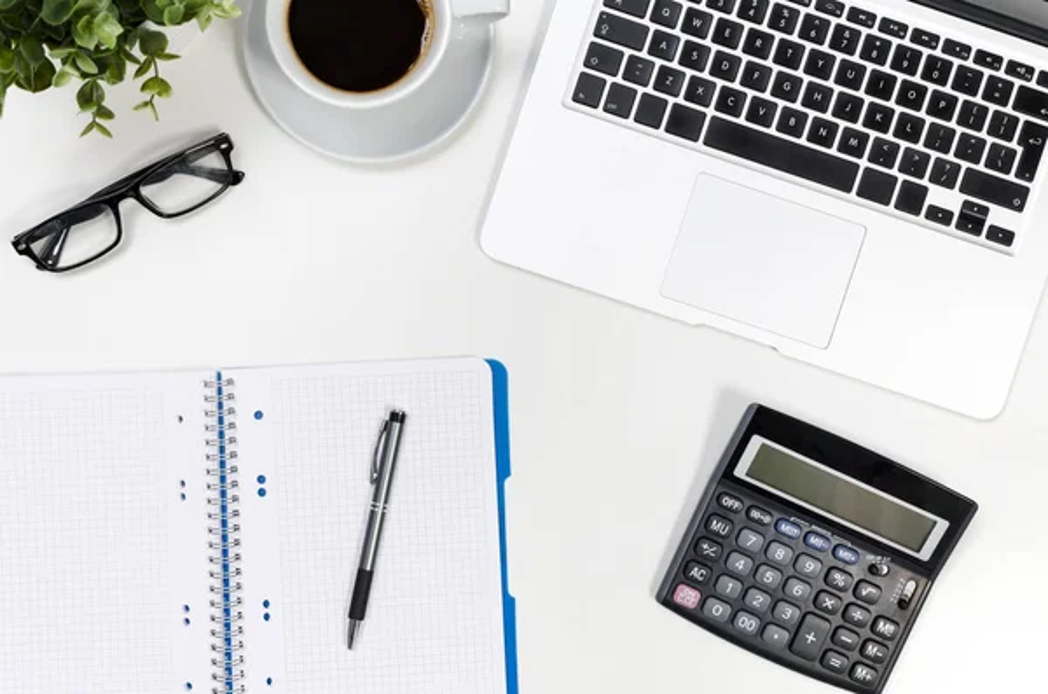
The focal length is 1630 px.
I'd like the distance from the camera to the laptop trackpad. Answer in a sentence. Its depth is about 96.0 centimetres.
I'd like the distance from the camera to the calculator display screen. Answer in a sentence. Its depth is about 96.4 centimetres.
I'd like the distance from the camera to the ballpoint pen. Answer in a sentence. Its depth is about 96.8 centimetres.
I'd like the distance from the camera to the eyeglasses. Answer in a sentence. Its depth is about 95.2 centimetres.
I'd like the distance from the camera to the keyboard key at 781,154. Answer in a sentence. Its depth is about 94.6 centimetres.
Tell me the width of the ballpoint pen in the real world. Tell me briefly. Probably around 1.1 centimetres.
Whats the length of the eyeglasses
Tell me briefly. around 13.7 centimetres
